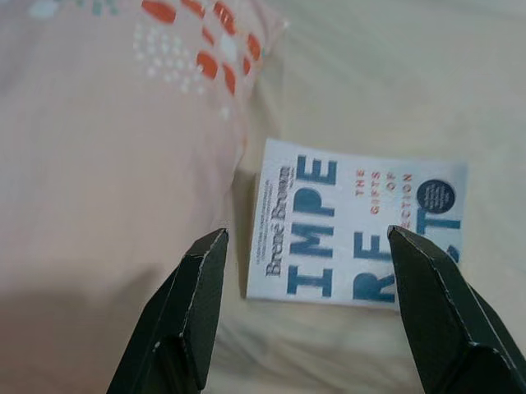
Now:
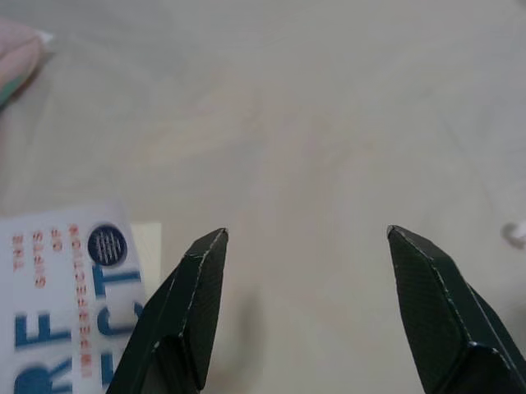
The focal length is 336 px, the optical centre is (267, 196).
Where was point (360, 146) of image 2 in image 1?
out of view
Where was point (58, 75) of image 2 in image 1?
[286, 56]
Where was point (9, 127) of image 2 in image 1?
[261, 90]
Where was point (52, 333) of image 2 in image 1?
[380, 252]
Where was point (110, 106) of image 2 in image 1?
[336, 92]
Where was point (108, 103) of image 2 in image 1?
[334, 89]
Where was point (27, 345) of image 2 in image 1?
[362, 257]
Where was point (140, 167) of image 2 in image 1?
[377, 147]
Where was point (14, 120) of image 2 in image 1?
[263, 85]
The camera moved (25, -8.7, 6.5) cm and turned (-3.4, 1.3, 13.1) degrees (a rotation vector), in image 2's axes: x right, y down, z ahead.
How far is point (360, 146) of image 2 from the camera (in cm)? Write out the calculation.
Match in image 1: out of view, so can't triangulate
Estimated depth ≈ 39.7 cm
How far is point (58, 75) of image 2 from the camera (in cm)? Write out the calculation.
Match in image 1: (286, 56)
Lens distortion: small
Without the rotation = (286, 56) rotated by (3.4, -1.3, -13.1) degrees = (243, 32)
Disparity in x = 243 - 58 = 185 px
Pixels from centre = 243 - 267 = -24 px
Depth = (focal length × move right - pixels from centre × move ahead) / disparity = (336 × 25 - (-24) × 6.5) / 185 = (8400 - (-156)) / 185 = 8556 / 185 = 46.2 cm
